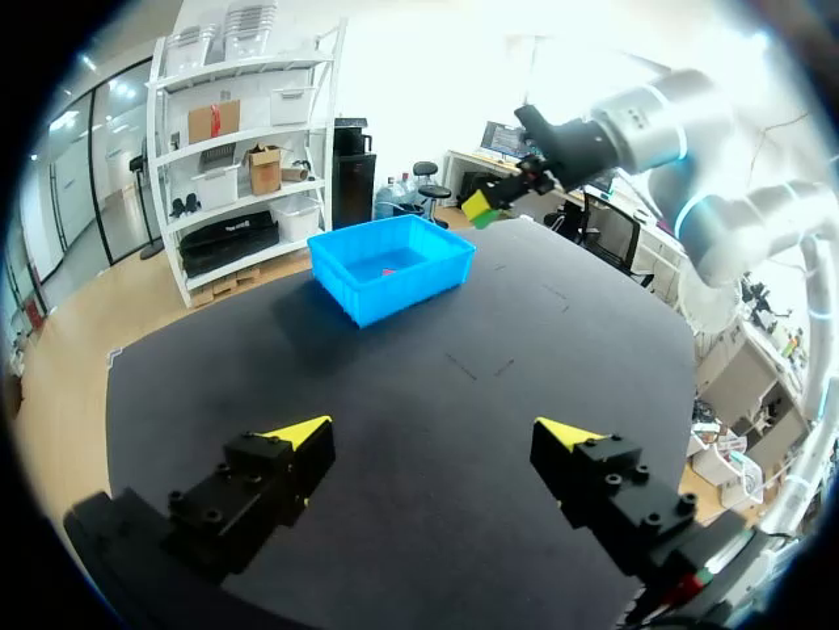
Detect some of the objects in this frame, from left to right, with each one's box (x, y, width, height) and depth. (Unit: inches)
1. black bag: [180, 211, 99, 67], 52.2 in
2. white metal shelf: [185, 239, 122, 52], 63.9 in
3. clear plastic container: [191, 164, 48, 46], 40.1 in
4. cardboard box: [248, 144, 34, 52], 43.9 in
5. clear plastic container: [270, 194, 51, 49], 62.0 in
6. blue plastic bin: [308, 215, 168, 112], 18.5 in
7. black office chair: [413, 161, 39, 67], 88.2 in
8. computer monitor: [481, 122, 49, 37], 100.2 in
9. black office chair: [579, 193, 75, 94], 64.9 in
10. computer monitor: [587, 171, 28, 25], 79.1 in

